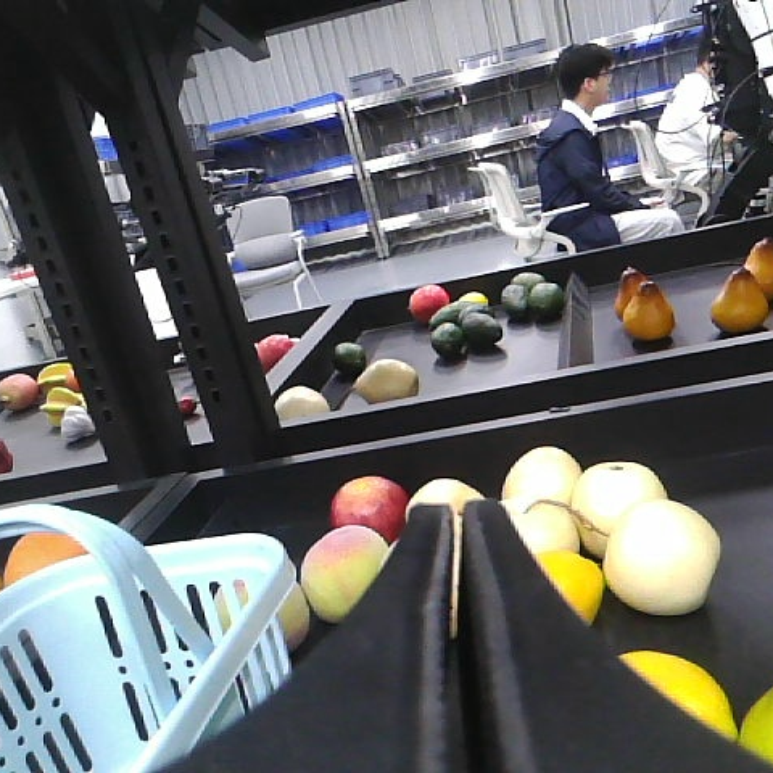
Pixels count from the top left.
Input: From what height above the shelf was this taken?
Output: 14.7 inches
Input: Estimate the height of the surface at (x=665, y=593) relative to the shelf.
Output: 1.3 inches
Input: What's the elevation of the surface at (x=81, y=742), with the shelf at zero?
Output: 1.7 inches
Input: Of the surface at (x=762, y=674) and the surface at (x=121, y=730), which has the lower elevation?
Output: the surface at (x=762, y=674)
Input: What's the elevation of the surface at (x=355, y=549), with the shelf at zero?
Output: 2.3 inches
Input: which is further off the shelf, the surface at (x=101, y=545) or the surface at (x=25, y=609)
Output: the surface at (x=101, y=545)
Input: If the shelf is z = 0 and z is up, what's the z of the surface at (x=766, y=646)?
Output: 0.0 inches
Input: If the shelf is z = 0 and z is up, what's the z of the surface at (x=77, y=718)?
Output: 2.4 inches
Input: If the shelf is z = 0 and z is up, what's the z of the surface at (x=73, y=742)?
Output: 1.8 inches
